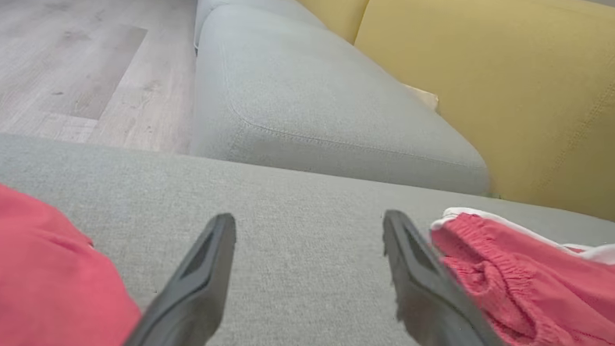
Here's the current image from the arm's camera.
Q: How far does the spot at (274, 27) lie from the point of view of this shot, in mm?
A: 1170
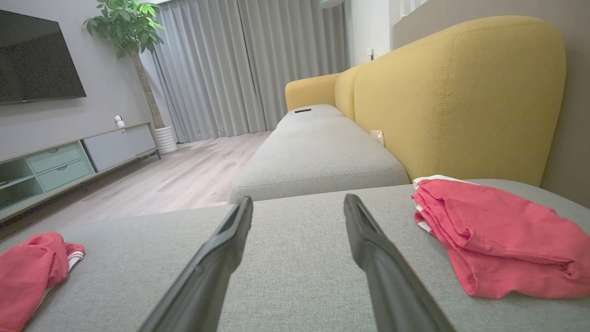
Q: How far does the spot at (481, 100) lie from the point of view of this shot, in mm?
A: 498
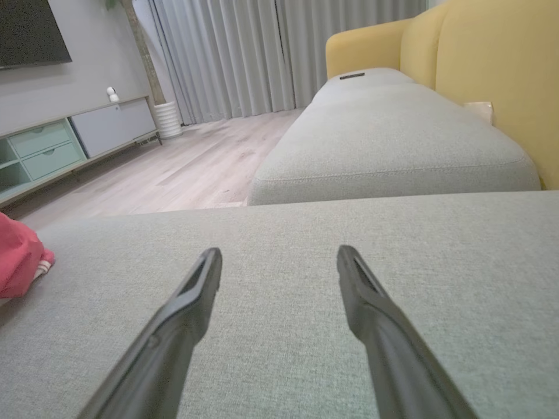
Q: How far does the spot at (43, 313) lie from the point of view of this shot, in mm?
A: 255
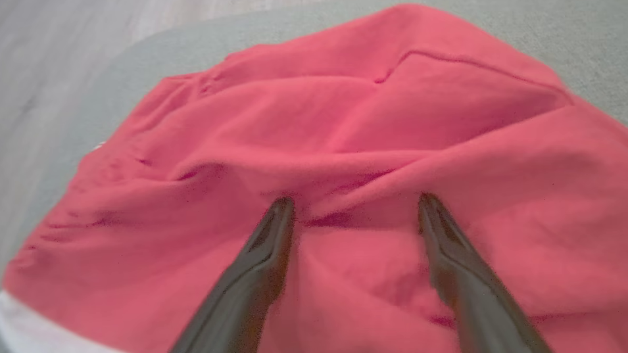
Q: How far does the spot at (606, 21) lie from the point of view of this shot, in mm?
A: 206
